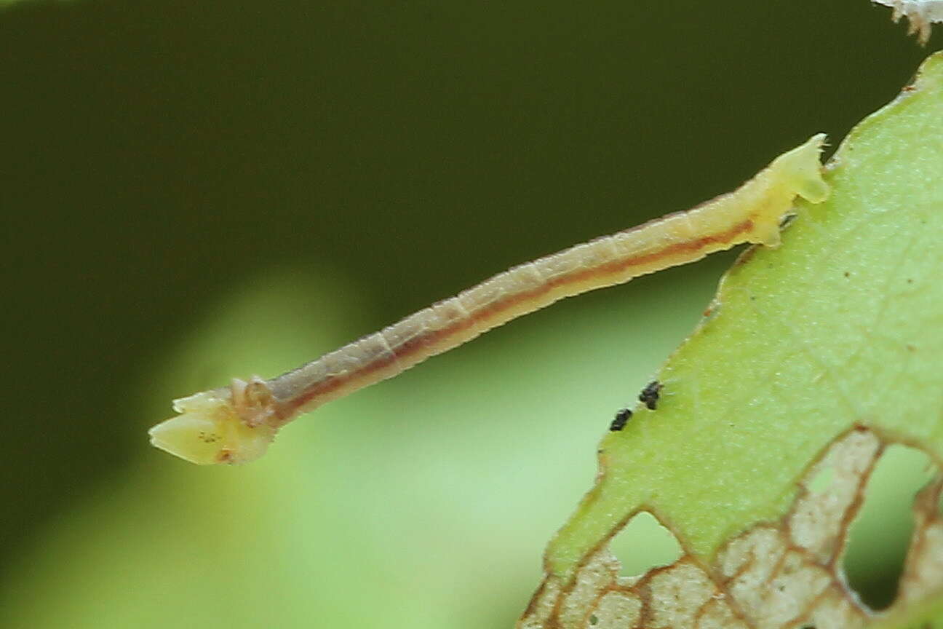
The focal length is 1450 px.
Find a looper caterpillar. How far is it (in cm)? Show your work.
Pixel: (490, 309)
Edge pixels: (155, 445), (819, 172)
Apparent size = √((819 - 155)² + (445 - 172)²) = 718 px
True size ≈ 1.5 cm
Distance from the camera = focal length × true size / apparent size = 1450 × 1.5 / 718 = 3.0 cm
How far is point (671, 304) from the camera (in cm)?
4.3
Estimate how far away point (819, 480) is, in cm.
2.5
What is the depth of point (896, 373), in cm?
2.4
